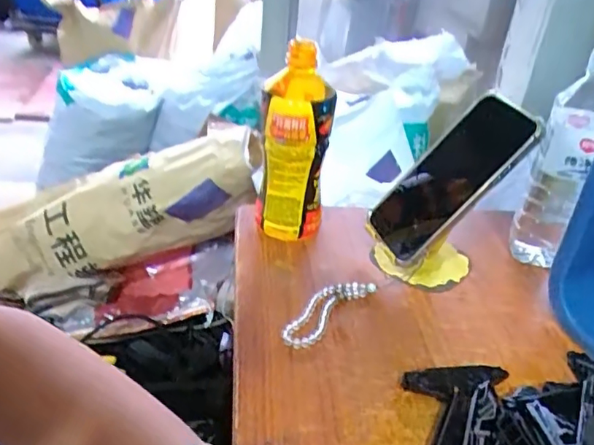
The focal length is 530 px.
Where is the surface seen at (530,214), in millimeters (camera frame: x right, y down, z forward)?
(233, -8, 534)

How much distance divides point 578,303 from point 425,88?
0.97 meters

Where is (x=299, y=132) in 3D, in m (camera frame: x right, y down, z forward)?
(0.002, -0.081, 0.481)

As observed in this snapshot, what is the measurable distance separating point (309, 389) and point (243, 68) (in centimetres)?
107.0

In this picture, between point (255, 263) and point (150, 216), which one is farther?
point (150, 216)

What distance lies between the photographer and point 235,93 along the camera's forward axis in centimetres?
116.6

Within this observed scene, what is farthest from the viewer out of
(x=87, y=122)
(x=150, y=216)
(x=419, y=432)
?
(x=87, y=122)

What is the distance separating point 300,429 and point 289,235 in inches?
8.78

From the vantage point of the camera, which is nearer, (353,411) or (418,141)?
(353,411)

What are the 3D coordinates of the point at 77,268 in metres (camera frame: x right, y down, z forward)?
(-0.345, 0.072, 0.840)

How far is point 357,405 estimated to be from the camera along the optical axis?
38.6 centimetres

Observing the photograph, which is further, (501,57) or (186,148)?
(501,57)

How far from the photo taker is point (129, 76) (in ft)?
4.42

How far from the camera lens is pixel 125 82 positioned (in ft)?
4.45

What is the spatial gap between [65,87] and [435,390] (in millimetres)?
1223

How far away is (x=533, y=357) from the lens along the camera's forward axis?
0.45 metres

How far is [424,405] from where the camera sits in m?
0.39

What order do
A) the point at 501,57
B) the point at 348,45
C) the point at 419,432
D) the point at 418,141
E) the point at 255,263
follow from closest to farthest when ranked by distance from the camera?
the point at 419,432, the point at 255,263, the point at 418,141, the point at 501,57, the point at 348,45

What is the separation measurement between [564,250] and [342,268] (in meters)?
0.20

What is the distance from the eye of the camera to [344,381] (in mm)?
405

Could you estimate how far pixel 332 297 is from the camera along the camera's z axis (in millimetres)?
479

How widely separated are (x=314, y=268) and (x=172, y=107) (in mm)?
880

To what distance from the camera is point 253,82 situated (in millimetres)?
1260
